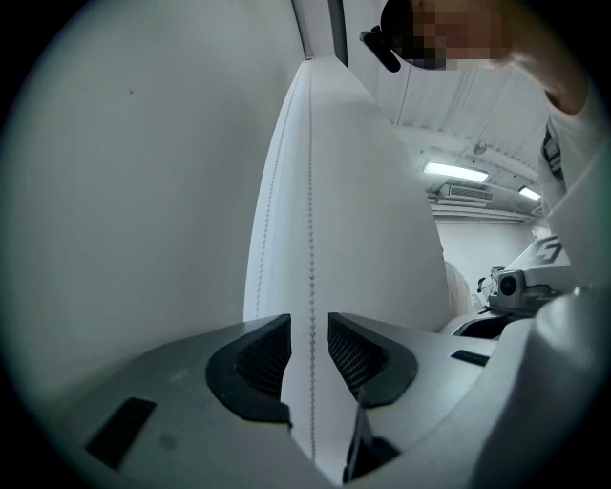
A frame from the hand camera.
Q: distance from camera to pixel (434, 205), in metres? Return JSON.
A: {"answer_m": 1.916}
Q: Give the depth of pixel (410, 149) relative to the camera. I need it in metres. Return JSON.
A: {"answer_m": 1.326}
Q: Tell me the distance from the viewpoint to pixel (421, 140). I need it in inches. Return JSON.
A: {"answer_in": 43.8}
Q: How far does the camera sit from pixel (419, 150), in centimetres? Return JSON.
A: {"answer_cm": 130.6}
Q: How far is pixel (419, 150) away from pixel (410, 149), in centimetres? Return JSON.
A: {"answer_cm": 12.4}
